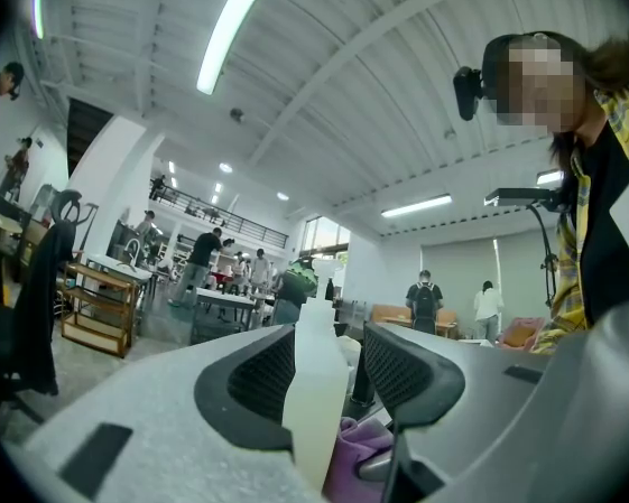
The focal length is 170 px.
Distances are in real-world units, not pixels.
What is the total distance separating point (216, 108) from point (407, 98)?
220.5cm

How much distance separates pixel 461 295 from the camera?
2851 mm

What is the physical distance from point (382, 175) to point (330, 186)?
3.117 feet

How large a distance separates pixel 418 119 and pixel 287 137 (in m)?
1.519

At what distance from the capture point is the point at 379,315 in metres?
4.010

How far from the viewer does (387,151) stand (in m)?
1.867

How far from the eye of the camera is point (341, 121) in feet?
5.265

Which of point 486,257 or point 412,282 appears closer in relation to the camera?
point 486,257

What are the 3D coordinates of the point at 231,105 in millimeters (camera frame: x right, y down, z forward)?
(-1041, -1733, 1556)

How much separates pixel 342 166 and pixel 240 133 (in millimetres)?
1550

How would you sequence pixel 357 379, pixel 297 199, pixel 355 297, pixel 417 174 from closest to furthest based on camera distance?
pixel 357 379, pixel 417 174, pixel 297 199, pixel 355 297

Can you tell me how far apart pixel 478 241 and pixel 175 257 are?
8913 millimetres

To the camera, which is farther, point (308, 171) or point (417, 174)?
point (308, 171)

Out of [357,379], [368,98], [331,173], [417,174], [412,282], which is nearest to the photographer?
[357,379]

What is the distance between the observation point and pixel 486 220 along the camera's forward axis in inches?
99.76

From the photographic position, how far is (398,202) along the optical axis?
113.55 inches

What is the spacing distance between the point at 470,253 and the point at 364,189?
9.068 feet

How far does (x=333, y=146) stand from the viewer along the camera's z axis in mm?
1995

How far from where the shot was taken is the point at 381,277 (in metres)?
4.390

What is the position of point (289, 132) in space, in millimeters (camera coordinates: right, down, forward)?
(-340, -1516, 1893)

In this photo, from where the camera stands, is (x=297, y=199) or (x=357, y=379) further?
(x=297, y=199)

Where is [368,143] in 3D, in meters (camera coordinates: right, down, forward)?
(0.659, -1.352, 1.831)

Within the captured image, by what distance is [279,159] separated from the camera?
2.429 m
